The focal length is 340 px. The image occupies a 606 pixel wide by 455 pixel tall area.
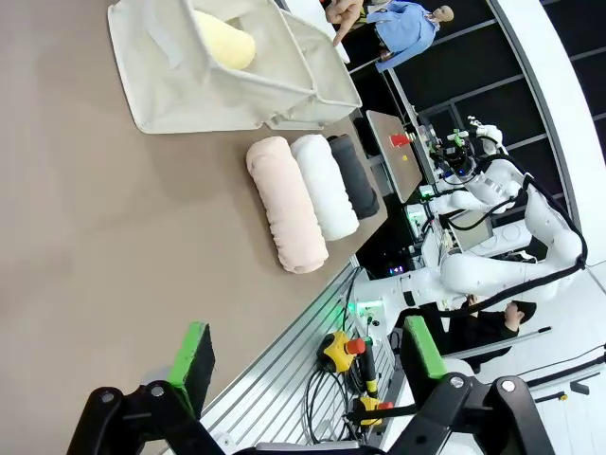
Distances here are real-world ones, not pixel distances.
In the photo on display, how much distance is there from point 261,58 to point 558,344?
3.114 meters

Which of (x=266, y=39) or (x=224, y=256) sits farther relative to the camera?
(x=266, y=39)

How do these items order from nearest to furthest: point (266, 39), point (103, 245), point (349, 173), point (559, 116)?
point (103, 245)
point (266, 39)
point (349, 173)
point (559, 116)

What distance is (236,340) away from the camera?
1.347 feet

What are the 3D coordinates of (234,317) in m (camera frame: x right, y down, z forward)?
(-0.086, 0.107, 0.421)

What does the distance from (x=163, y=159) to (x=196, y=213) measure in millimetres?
80

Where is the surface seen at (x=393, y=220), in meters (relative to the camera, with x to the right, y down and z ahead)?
(0.553, -0.076, 2.038)

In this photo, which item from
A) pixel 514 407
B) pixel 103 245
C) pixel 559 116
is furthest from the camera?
pixel 559 116

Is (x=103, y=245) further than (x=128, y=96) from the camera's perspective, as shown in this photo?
No

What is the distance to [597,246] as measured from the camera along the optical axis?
3077 millimetres

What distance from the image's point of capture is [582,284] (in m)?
2.814

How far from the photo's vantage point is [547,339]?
239.6 cm

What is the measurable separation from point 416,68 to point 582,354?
385.4 cm

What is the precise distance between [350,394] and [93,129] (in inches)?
34.61

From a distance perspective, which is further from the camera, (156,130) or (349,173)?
(349,173)

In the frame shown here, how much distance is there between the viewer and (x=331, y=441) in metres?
0.736

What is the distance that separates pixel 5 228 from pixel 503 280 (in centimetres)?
101.1

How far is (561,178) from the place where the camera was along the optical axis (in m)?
3.333

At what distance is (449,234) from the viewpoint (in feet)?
9.652

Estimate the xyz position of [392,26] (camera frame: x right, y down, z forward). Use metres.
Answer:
(0.858, -1.970, 2.789)

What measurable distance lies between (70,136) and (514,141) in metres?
4.601

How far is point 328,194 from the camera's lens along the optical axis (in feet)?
2.094

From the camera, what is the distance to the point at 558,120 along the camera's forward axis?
313.0cm
